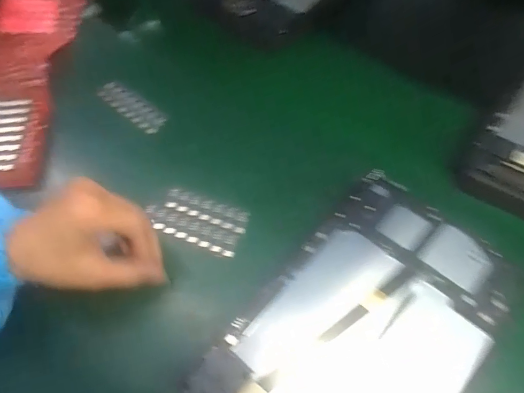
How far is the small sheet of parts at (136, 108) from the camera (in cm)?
41.4
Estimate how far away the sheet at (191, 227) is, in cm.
34.3
